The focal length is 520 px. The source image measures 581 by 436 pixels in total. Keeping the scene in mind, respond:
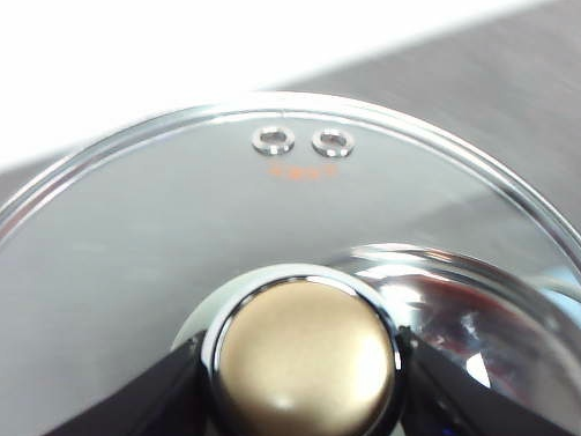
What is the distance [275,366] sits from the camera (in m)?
0.104

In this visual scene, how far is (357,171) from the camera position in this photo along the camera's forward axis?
66.4 cm

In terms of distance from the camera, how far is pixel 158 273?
0.577m

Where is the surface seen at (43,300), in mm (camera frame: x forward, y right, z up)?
(561, -261, -87)

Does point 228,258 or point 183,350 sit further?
point 228,258

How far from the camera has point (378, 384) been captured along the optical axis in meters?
0.103

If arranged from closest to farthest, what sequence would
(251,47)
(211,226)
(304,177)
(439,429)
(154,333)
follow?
(439,429)
(154,333)
(211,226)
(304,177)
(251,47)

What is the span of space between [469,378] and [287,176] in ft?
1.895

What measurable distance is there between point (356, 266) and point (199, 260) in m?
0.259

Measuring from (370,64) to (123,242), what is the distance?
49.2 centimetres

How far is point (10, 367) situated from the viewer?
0.504 meters

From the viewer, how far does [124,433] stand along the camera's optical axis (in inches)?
3.35

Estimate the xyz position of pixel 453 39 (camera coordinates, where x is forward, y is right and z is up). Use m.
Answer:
(0.893, 0.274, 0.299)

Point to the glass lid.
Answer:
(157, 251)

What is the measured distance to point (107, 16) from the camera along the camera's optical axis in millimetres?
657

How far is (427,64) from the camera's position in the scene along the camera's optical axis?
2.766 feet

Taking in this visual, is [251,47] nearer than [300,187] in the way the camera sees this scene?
No

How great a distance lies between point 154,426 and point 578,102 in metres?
0.797
